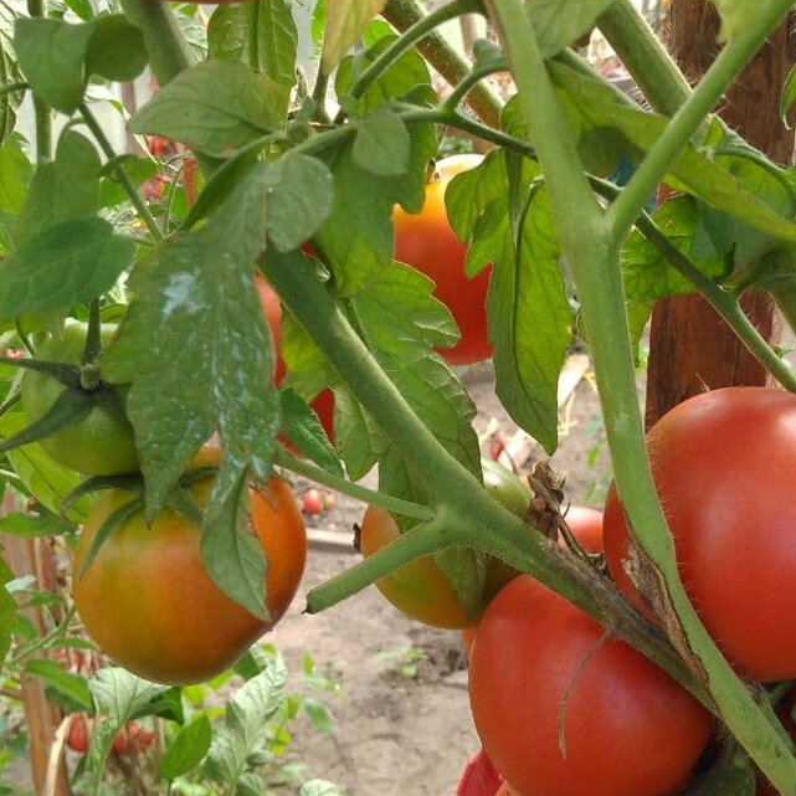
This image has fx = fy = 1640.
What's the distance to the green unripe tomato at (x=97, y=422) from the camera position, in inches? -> 20.9 in
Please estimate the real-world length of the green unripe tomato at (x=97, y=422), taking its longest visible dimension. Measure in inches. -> 1.9 in
